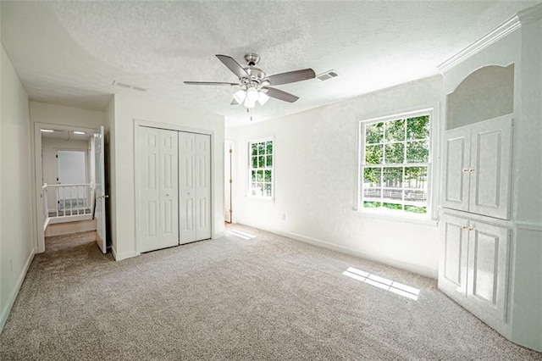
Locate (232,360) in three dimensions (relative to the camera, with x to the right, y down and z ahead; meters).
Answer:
(-0.28, 1.30, 1.70)

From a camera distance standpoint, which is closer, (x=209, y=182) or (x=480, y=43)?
(x=480, y=43)

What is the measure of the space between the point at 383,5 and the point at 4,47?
3.44 m

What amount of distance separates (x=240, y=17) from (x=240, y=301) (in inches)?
104

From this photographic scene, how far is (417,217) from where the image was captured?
10.6 ft

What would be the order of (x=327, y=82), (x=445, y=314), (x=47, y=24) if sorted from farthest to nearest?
(x=327, y=82) > (x=445, y=314) > (x=47, y=24)

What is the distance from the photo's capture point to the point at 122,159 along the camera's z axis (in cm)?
365

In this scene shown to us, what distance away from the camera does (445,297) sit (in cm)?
261

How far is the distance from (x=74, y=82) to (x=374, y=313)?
4508mm

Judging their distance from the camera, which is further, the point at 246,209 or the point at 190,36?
the point at 246,209

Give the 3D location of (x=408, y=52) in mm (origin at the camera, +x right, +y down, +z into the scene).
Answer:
(1413, -1308, 2412)

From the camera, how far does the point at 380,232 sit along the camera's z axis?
11.7 feet

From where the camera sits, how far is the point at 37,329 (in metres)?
2.03

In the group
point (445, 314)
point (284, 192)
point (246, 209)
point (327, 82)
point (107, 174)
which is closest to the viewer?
point (445, 314)

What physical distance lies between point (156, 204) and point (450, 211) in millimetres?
4244

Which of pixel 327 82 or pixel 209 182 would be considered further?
pixel 209 182

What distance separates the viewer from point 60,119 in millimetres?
4180

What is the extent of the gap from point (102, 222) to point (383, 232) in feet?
14.9

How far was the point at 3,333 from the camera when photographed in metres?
1.96

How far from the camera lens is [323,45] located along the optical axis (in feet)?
7.36

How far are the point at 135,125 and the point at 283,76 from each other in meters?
2.77

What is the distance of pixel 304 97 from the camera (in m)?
3.81

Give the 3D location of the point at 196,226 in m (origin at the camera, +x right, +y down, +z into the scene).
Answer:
(-1.46, 0.91, 4.62)
